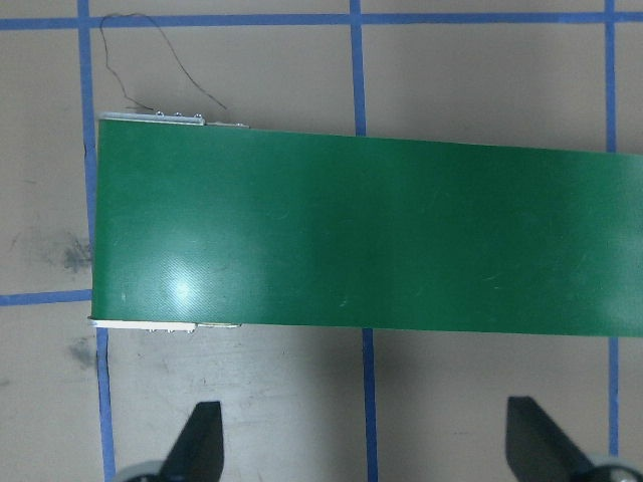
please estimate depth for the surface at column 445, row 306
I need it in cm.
37.0
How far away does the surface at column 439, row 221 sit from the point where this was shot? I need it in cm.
37.1
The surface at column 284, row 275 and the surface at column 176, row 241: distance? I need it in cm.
8.7
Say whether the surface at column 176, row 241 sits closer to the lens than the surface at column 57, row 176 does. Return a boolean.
true
